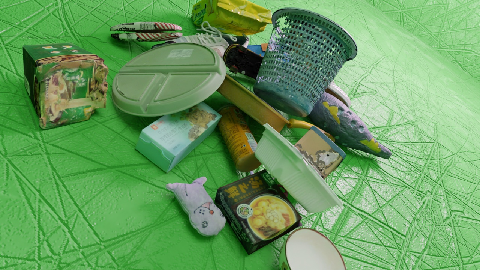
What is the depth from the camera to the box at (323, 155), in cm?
70.7
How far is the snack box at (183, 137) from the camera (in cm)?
65.1
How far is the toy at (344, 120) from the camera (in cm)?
92.0
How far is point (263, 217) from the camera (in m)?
0.571
